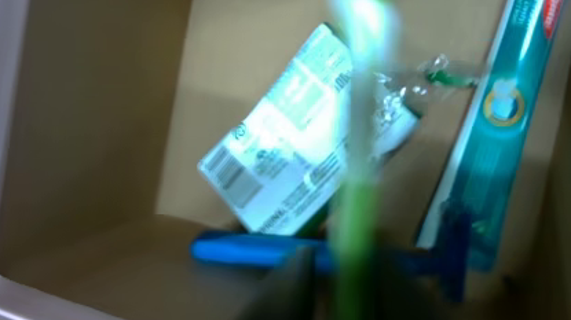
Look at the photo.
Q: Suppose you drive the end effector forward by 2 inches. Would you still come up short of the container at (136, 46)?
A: Yes
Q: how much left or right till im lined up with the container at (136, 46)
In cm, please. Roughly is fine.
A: From here, 9 centimeters left.
